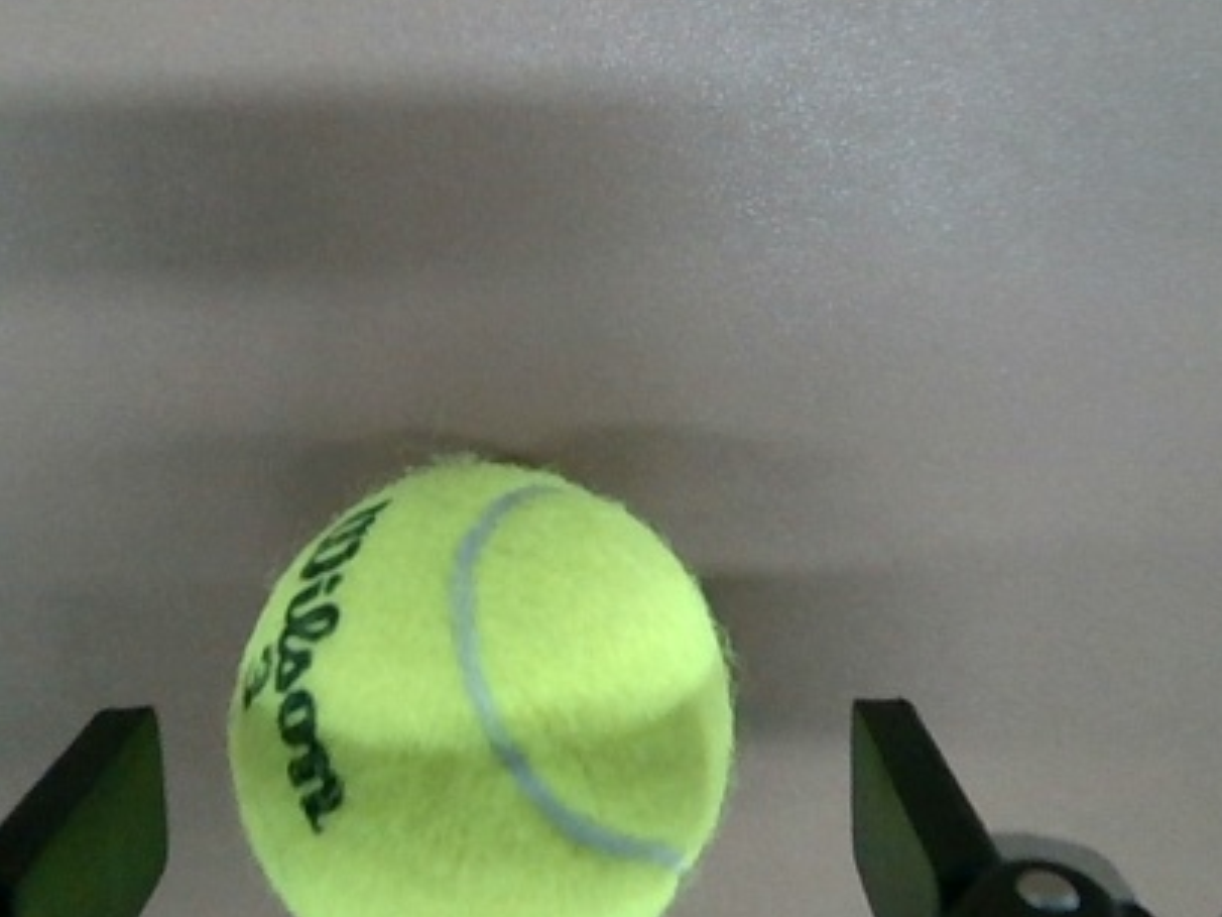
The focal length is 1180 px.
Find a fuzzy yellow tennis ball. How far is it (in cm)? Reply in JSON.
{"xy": [479, 715], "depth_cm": 13.6}
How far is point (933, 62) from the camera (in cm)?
18.0
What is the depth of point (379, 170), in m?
0.180
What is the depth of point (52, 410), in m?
0.184
